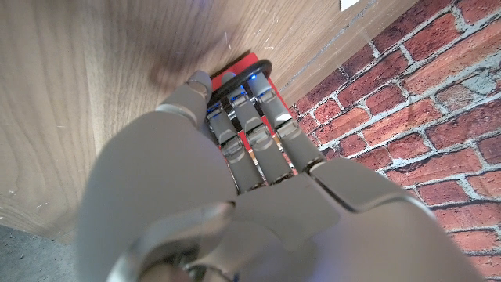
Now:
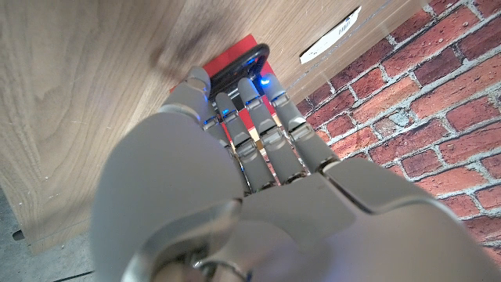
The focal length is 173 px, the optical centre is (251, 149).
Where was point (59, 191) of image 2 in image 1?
[46, 200]
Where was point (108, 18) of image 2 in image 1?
out of view
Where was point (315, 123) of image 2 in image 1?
[351, 98]
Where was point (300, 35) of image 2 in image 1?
out of view
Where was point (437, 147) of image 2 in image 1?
out of view
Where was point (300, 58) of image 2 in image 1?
[338, 2]
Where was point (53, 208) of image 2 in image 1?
[53, 214]
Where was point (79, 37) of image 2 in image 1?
out of view
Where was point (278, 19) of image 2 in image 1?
out of view
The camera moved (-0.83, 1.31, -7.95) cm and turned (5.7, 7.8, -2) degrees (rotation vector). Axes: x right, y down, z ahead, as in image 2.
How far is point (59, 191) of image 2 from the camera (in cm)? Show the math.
Match in image 1: (46, 200)
Lens distortion: small
With the camera's turn undone = (46, 200) rotated by (-5.7, -7.8, 2) degrees = (-35, 223)
Disparity in x = -35 - 59 = -94 px
Pixels from centre = -35 - 251 = -286 px
Depth = (focal length * move right - pixels from centre * move ahead) / disparity = (173 * (-0.83) - (-286) * (-7.95)) / (-94) = (-143.59 - 2273.7) / (-94) = -2417.29 / (-94) = 25.7 cm
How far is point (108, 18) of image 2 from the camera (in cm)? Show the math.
Match in image 1: out of view, so can't triangulate
Estimated depth ≈ 11.4 cm
